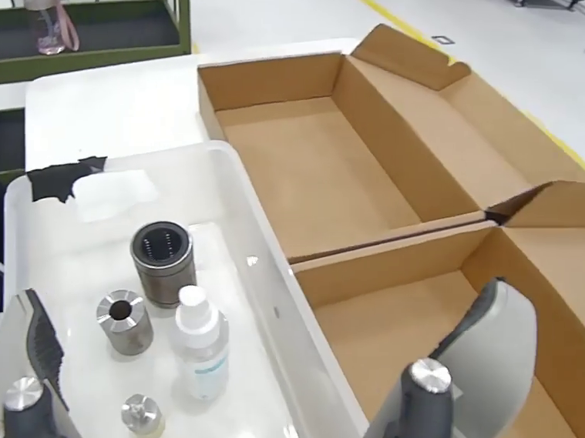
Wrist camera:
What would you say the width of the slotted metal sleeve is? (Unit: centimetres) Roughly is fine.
about 3cm
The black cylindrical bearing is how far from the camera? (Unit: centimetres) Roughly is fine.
about 29cm
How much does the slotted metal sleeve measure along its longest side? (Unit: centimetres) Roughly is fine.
about 6cm
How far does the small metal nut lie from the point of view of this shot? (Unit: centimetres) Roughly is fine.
about 27cm
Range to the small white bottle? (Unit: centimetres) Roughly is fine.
about 23cm
